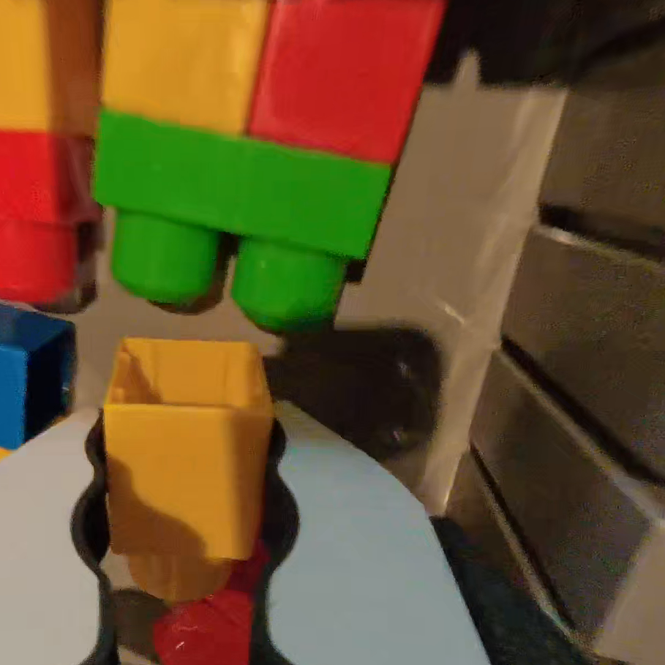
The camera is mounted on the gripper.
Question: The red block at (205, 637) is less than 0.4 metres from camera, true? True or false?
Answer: True.

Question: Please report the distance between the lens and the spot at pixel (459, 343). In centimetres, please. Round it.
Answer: 19

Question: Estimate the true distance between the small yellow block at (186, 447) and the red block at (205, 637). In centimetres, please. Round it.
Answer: 10

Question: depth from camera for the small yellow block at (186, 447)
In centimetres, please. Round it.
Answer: 11

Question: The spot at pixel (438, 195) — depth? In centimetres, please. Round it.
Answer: 17

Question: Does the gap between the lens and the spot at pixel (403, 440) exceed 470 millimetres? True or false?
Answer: False.

